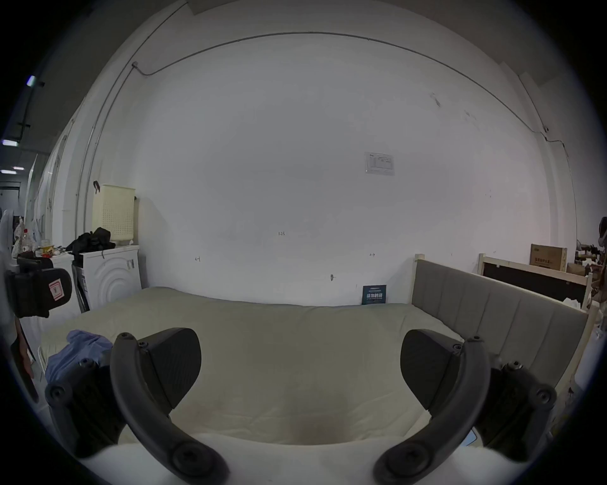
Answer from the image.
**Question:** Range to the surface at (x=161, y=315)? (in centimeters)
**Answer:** 72.4 centimeters

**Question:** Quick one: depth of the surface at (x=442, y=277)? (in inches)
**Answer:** 30.0 inches

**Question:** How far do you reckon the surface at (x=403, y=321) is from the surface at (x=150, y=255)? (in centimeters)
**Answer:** 191.5 centimeters

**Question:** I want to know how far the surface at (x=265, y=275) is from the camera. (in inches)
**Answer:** 45.8 inches

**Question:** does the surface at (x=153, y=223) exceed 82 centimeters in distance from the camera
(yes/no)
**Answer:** yes

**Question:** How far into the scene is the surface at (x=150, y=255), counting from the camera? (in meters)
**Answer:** 1.178 meters

